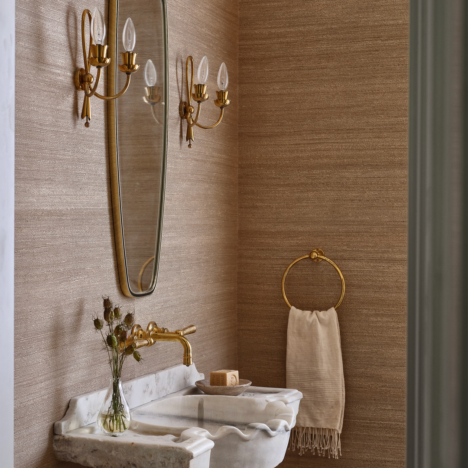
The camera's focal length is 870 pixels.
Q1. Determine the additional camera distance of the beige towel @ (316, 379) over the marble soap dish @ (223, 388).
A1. Around 0.37 m

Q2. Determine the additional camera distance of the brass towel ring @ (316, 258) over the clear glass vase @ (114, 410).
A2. Around 0.80 m

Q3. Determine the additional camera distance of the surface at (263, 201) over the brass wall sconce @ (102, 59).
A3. Around 0.89 m

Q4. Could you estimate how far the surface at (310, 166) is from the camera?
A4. Around 2.76 m

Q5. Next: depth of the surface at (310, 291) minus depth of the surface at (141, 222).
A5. Around 0.58 m

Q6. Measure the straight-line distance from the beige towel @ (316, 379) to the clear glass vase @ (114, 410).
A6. Around 0.89 m

